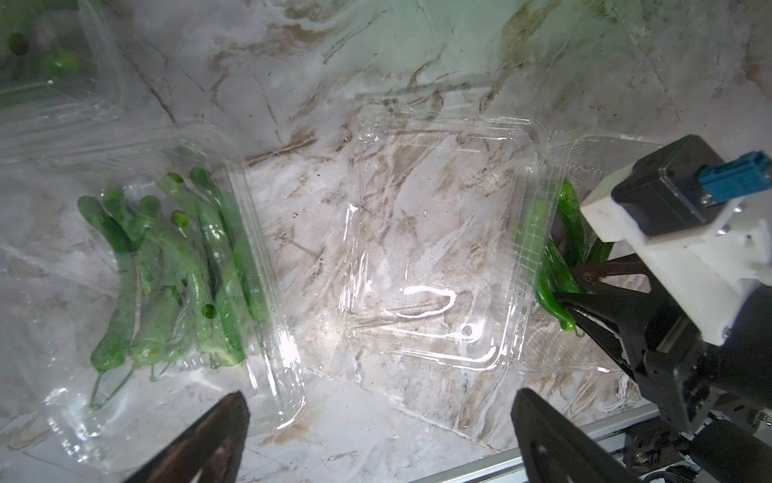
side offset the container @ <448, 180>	right: 54 mm
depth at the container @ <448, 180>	220 mm
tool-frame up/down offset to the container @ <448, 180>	up: 36 mm
